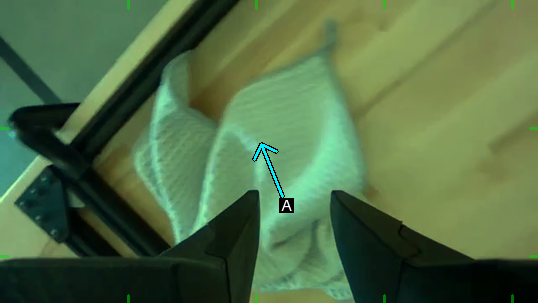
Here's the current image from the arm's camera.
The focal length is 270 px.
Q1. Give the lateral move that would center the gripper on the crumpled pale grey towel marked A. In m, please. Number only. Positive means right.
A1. -0.018

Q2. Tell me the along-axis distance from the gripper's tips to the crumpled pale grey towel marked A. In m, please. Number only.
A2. 0.112

